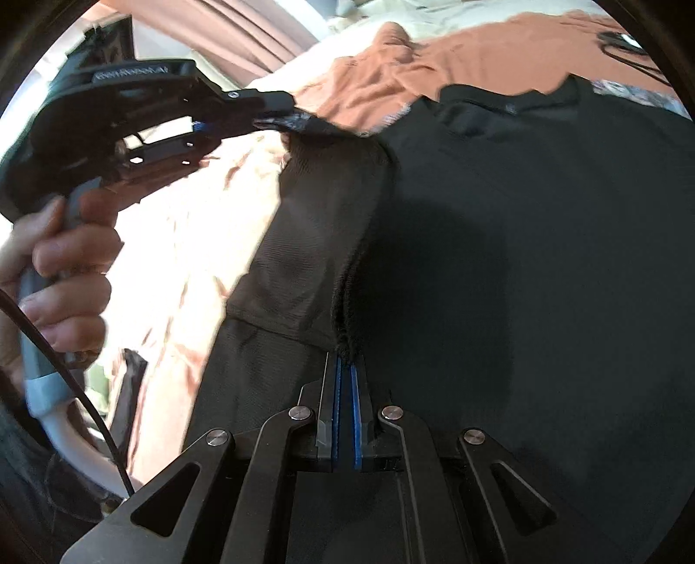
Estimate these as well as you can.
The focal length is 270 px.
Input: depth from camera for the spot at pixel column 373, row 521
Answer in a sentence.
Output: The distance from the camera to the spot at pixel column 373, row 521 is 10.1 centimeters.
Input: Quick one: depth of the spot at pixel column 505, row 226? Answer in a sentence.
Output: From the lens, the spot at pixel column 505, row 226 is about 15.7 centimeters away.
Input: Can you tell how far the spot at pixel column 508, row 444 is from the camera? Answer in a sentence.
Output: The spot at pixel column 508, row 444 is at a depth of 10.5 centimeters.
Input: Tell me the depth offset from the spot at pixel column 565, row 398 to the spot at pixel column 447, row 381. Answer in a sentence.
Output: Seen from the camera, the spot at pixel column 447, row 381 lies further off than the spot at pixel column 565, row 398 by about 4.2 centimeters.
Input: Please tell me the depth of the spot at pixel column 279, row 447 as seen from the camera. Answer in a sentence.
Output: The distance between the lens and the spot at pixel column 279, row 447 is 6.5 centimeters.
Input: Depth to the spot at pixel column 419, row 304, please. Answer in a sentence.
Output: The distance between the lens and the spot at pixel column 419, row 304 is 16.6 centimeters.
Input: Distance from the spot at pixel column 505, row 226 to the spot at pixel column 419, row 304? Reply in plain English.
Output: Straight-line distance, the spot at pixel column 419, row 304 to the spot at pixel column 505, row 226: 8.1 centimeters.
